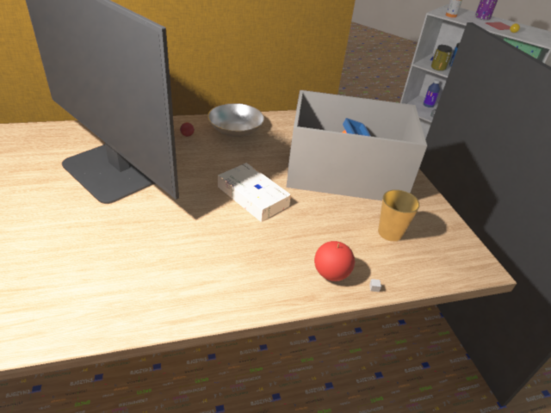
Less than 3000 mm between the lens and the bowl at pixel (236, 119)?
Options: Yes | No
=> Yes
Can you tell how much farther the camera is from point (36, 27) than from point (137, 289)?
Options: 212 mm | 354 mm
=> 212 mm
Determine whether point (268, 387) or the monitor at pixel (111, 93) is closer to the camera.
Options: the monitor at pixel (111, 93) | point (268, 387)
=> the monitor at pixel (111, 93)
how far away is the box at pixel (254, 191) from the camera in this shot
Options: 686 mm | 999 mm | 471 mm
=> 999 mm
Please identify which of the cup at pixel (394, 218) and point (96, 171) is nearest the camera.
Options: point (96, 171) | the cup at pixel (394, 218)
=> the cup at pixel (394, 218)
